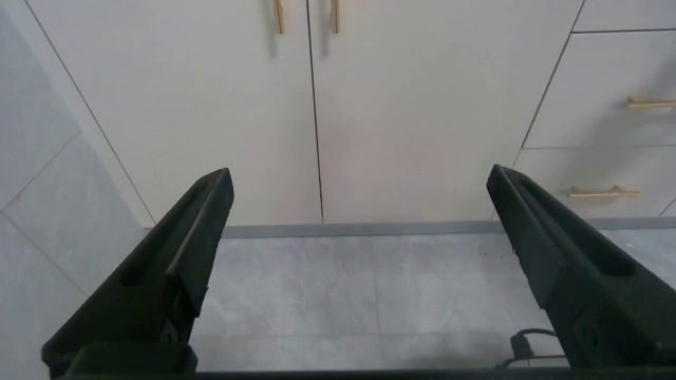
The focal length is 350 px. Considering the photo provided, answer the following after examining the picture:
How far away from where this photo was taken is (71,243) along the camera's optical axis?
60.8 cm

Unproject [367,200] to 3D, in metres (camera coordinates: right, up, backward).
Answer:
(0.067, -0.013, -0.813)

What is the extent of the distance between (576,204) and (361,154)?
0.570 meters

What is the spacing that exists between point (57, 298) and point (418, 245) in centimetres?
79.5

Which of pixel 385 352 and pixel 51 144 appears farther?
pixel 385 352

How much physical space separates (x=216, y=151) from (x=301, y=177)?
0.608 feet

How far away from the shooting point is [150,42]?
0.537 metres

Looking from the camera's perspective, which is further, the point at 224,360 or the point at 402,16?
the point at 224,360

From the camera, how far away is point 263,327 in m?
0.793

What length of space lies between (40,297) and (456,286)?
2.765 ft

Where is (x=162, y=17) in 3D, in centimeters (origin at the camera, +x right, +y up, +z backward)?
(-26.7, 26.8, -51.2)

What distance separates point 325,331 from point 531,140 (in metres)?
0.611

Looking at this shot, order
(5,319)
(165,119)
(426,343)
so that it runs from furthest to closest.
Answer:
1. (426,343)
2. (165,119)
3. (5,319)

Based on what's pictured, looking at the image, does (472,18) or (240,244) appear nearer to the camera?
(472,18)

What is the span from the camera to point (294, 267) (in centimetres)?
90.5

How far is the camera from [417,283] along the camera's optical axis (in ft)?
2.853

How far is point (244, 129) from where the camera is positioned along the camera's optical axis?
2.163ft

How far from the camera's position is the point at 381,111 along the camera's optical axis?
644mm

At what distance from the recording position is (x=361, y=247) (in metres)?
0.946

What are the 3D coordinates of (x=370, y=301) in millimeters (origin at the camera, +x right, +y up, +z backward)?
(77, -262, -838)

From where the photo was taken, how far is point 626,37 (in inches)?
22.26

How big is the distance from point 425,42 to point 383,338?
0.615 meters

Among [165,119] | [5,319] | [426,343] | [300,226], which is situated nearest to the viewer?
[5,319]
